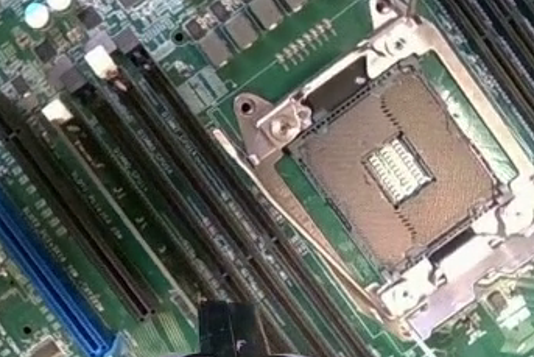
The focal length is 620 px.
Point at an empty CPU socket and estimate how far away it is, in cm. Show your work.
Location: (408, 164)
Edge pixels: (347, 101), (447, 239)
Apparent size = sqrt((447 - 347)^2 + (239 - 101)^2) = 170 px
Real size: about 5.7 cm
Depth = focal length * real size / apparent size = 620 * 5.7 / 170 = 20.8 cm
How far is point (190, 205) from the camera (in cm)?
20.8
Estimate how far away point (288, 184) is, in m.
0.21
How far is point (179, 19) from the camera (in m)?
0.21
